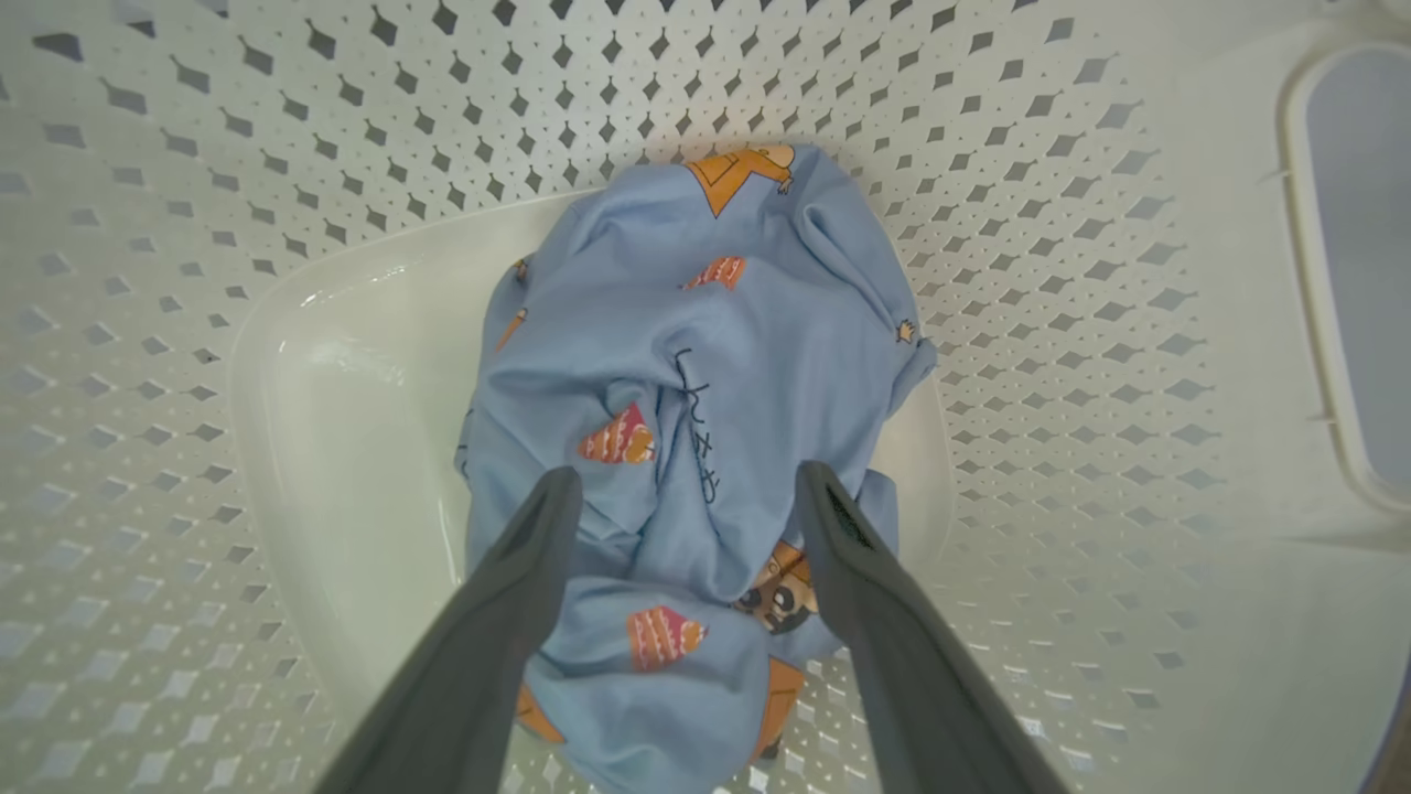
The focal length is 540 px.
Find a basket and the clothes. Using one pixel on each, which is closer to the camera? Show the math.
Basket: at (221, 165), depth ≈ 10.9 cm
Clothes: at (707, 363), depth ≈ 13.6 cm
Depths: 10.9 < 13.6
Answer: basket
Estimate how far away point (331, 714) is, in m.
0.154
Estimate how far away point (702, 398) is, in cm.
13.3
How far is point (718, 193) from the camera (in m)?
0.154
